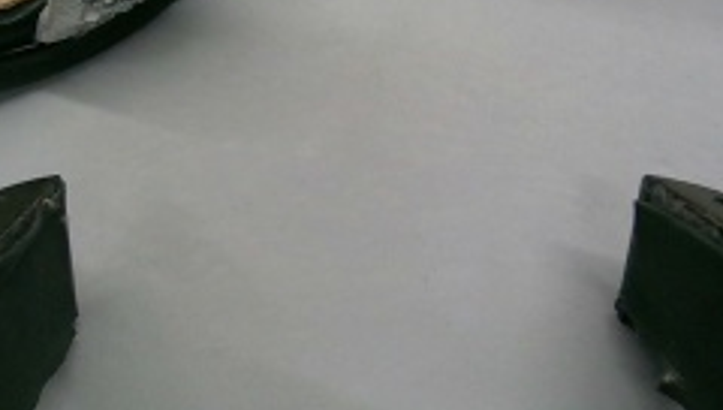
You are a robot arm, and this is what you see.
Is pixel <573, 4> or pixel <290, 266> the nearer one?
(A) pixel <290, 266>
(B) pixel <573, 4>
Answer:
A
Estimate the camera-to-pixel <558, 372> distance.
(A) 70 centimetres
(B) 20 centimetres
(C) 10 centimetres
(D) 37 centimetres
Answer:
C
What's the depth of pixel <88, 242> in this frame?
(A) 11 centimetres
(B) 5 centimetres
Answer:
A
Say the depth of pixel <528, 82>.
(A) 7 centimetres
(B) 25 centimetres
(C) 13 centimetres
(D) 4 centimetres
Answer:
C
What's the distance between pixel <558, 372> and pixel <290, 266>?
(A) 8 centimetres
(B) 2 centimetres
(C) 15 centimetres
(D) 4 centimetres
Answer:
D
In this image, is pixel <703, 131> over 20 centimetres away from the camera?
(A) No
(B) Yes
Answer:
A
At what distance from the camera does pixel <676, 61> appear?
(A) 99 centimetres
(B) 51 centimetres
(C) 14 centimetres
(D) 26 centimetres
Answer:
C
